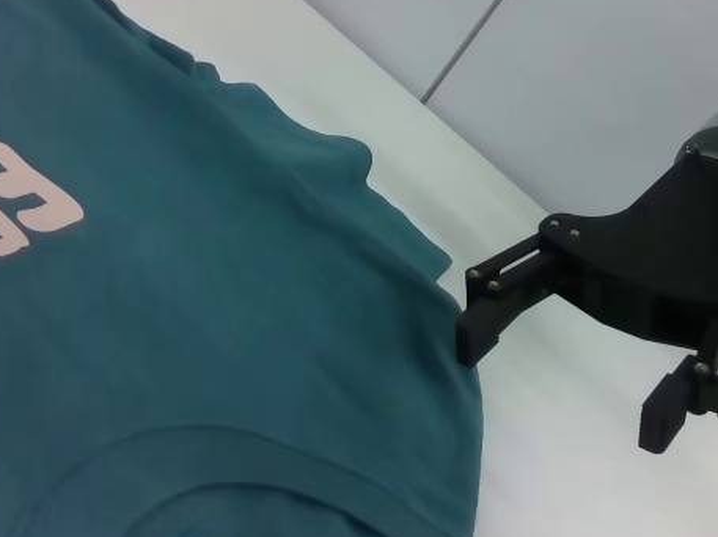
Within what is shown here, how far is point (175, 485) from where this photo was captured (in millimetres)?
309

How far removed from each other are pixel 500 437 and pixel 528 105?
1.479 feet

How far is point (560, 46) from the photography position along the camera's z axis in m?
0.83

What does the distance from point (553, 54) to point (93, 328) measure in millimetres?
595

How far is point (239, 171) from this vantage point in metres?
0.50

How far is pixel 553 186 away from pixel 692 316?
558 millimetres

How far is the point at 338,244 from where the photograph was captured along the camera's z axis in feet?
1.69

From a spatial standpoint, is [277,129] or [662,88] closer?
[277,129]

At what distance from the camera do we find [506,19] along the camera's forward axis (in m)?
0.84

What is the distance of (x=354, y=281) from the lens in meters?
0.49

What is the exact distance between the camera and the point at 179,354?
364 mm

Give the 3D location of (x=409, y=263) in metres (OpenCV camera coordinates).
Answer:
(0.028, -0.003, 0.530)

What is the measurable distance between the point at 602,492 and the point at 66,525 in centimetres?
30.8

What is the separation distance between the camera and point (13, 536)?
262 millimetres

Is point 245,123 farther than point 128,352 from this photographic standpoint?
Yes

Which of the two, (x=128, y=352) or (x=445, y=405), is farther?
(x=445, y=405)

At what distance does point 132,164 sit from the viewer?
447 mm

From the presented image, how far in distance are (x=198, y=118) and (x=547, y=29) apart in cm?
42.5

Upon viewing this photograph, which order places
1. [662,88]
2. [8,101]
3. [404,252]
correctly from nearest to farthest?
[8,101], [404,252], [662,88]

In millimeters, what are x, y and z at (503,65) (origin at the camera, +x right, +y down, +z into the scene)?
(130, -183, 851)

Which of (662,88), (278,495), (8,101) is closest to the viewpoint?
(278,495)

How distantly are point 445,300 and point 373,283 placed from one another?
0.05 metres

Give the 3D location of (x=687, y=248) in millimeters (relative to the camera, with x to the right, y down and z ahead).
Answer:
(115, -7, 333)
